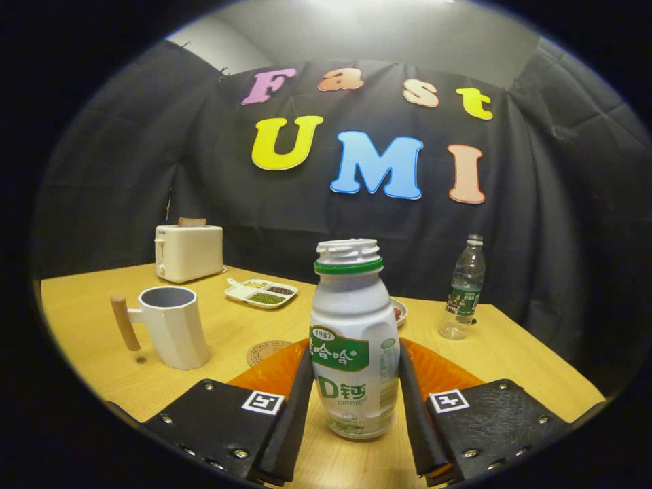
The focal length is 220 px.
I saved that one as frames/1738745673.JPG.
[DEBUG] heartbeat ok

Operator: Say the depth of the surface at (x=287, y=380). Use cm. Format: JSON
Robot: {"answer_cm": 8.8}
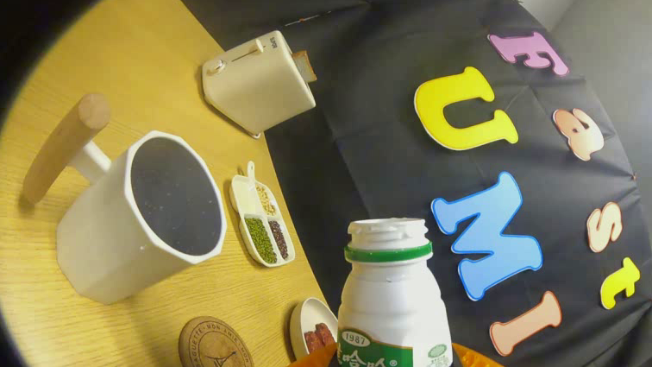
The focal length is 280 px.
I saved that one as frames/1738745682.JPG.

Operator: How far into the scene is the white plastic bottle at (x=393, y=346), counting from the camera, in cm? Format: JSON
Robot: {"answer_cm": 8.6}
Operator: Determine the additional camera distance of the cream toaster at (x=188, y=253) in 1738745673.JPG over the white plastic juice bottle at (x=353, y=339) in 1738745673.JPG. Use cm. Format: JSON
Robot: {"answer_cm": 43.5}
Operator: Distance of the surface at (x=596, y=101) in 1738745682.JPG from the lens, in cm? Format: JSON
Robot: {"answer_cm": 64.4}
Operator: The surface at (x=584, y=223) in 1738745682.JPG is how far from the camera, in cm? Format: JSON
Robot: {"answer_cm": 57.9}
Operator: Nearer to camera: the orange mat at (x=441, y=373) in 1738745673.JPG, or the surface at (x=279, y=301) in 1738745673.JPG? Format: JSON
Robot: {"answer": "orange mat at (x=441, y=373) in 1738745673.JPG"}
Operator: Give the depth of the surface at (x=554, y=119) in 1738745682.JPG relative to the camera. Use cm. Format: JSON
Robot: {"answer_cm": 66.4}
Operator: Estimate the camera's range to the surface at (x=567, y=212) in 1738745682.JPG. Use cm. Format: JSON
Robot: {"answer_cm": 60.1}
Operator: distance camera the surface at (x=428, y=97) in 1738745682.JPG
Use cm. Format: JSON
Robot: {"answer_cm": 75.6}
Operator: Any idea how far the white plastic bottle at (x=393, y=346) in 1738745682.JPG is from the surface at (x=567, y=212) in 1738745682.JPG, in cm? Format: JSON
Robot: {"answer_cm": 84.3}
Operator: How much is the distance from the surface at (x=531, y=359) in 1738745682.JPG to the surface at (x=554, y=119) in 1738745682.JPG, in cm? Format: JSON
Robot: {"answer_cm": 90.2}
